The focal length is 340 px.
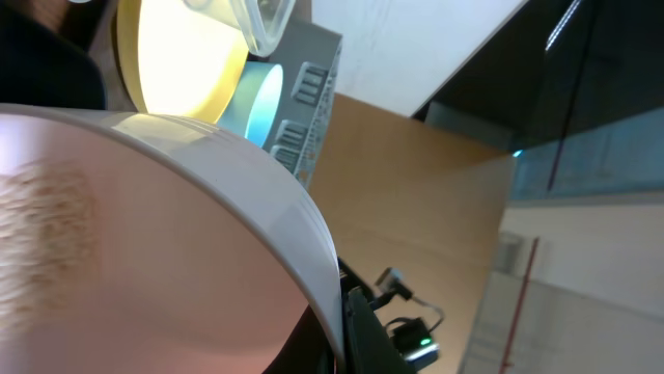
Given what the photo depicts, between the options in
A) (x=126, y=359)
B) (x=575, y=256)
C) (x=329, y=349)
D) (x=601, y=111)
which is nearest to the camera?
(x=329, y=349)

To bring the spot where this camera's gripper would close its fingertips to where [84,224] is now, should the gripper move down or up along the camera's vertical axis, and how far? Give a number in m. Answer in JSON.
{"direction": "up", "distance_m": 0.021}

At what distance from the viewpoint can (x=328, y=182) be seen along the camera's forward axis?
1127 millimetres

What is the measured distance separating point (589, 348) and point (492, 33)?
1.967 metres

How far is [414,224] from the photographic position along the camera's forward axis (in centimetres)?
113.9

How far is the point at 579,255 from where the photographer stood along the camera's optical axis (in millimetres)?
1906

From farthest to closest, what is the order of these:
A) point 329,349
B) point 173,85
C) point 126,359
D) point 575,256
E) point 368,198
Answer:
point 575,256
point 368,198
point 173,85
point 126,359
point 329,349

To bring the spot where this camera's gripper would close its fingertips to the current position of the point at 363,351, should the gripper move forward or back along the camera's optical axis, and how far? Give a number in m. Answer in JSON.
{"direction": "back", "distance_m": 0.032}

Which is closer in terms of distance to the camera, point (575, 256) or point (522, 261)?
point (575, 256)

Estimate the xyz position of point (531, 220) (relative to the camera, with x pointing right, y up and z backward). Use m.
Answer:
(1.311, -0.220, -2.227)

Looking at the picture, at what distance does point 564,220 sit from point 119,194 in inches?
94.11

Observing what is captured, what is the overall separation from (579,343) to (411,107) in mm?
1767

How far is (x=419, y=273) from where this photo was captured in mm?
1132

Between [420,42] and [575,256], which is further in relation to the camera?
[575,256]

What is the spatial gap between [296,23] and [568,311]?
2234mm

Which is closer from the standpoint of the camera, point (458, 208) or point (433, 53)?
point (433, 53)

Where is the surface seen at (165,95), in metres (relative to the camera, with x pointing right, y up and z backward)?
(-0.134, 0.073, -0.264)

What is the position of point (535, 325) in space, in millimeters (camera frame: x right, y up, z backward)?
(1283, -879, -2127)

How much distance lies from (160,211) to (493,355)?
268.4 cm

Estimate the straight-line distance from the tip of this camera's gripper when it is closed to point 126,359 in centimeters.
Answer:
8.7

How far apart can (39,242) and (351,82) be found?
3.339ft

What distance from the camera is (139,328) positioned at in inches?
5.01

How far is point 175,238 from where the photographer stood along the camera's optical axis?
0.120 metres

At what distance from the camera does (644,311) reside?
5.247 ft

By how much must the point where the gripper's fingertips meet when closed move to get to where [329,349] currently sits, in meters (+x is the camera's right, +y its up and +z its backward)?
(0.000, 0.001, 0.028)

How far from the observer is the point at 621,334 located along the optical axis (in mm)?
1684

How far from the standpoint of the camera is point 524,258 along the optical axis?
7.389 feet
